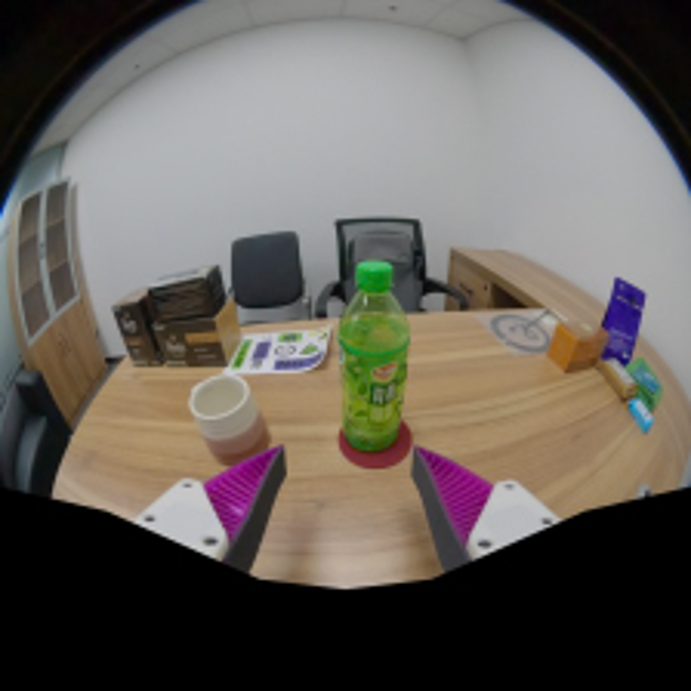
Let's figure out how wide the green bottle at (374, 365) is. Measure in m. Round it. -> 0.06 m
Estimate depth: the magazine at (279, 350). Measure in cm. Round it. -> 49 cm
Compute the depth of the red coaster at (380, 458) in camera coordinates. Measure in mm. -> 283 mm
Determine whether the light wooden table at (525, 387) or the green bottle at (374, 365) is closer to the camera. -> The green bottle
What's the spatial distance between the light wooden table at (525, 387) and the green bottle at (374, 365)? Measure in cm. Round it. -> 31 cm
